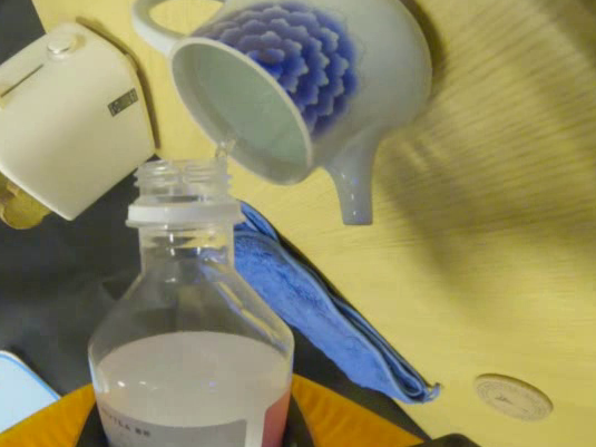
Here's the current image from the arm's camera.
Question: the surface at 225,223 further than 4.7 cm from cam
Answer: Yes.

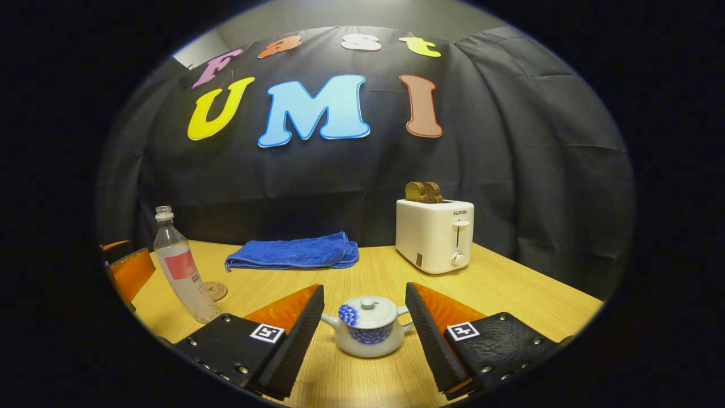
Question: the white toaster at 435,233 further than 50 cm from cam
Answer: No.

